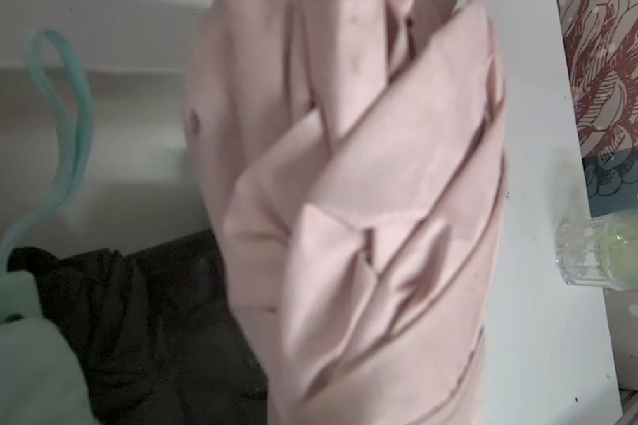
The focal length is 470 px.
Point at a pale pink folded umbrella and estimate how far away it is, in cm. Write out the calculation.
Location: (354, 240)
Edges: (227, 290), (489, 285)
Span in the image = √((489 - 227)² + (290 - 285)²) = 262 px
Physical span ≈ 3.9 cm
Depth = focal length × physical span / span in the image = 470 × 3.9 / 262 = 7.0 cm
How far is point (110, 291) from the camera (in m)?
0.162
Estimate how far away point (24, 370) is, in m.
0.121
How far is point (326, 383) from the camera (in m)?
0.066
